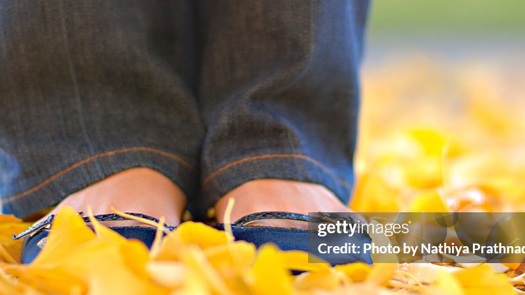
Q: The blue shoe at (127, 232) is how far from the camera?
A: 0.532 m.
